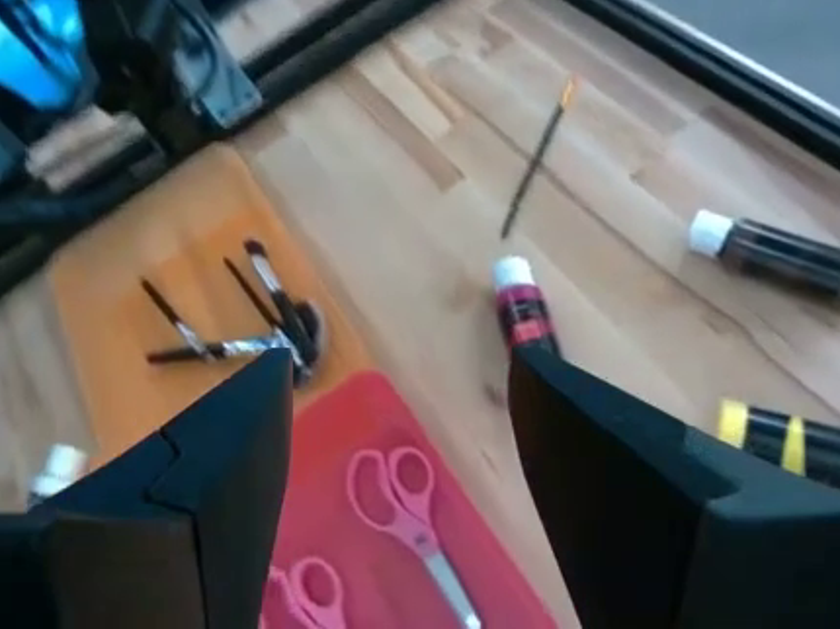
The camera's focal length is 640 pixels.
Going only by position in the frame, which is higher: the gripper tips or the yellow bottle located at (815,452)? The gripper tips are higher in the frame.
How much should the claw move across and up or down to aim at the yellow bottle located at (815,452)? Jog 22.5 cm right and 14.1 cm down.
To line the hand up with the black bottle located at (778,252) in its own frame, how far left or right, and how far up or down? Aligning the claw with the black bottle located at (778,252) in the gripper's own frame takes 24.4 cm right and 6.5 cm down.
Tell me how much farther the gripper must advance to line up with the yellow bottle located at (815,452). The yellow bottle located at (815,452) is 17.2 cm ahead.
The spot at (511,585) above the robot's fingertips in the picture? No.
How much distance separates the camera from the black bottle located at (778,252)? The camera is 37.8 cm from the black bottle located at (778,252).
